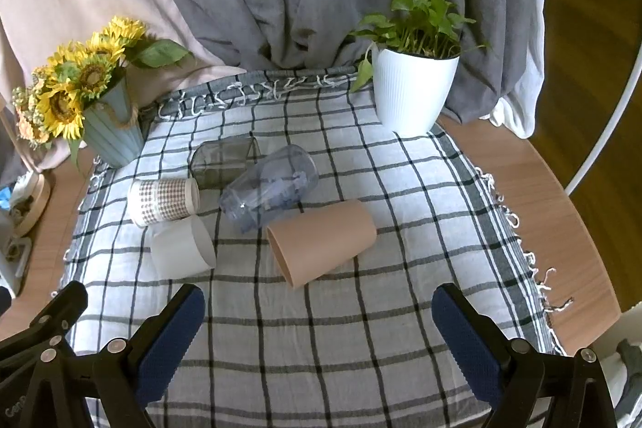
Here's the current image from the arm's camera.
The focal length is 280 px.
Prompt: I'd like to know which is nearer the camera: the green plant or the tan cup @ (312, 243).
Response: The tan cup

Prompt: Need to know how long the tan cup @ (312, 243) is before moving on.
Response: 122 mm

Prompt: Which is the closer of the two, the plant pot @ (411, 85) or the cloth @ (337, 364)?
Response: The cloth

